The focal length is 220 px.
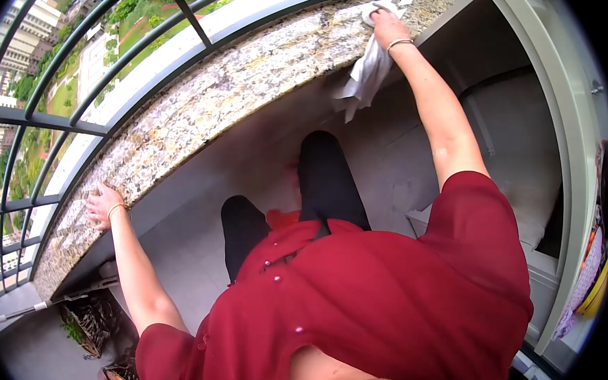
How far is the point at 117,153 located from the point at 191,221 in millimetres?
726

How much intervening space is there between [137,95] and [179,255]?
0.98 metres

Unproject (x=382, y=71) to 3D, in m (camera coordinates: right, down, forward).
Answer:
(0.183, -0.265, 0.415)

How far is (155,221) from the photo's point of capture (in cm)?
95.1

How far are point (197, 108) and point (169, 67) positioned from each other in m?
0.11

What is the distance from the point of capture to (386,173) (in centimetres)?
108.7

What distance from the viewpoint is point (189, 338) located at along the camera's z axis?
0.19m

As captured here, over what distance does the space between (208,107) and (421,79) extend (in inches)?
15.44

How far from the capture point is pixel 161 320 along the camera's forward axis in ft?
0.72

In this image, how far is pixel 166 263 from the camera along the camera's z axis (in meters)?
1.02

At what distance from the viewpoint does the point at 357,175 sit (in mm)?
1142

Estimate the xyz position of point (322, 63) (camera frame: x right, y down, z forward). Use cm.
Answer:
(4.1, -24.8, 37.6)

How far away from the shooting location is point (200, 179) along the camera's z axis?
0.97m

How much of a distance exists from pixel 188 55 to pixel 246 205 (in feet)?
1.62

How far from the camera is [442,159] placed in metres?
0.27

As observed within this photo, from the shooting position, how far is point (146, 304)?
22.3cm

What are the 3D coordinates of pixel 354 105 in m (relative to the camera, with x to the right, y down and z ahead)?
(0.144, -0.238, 0.568)
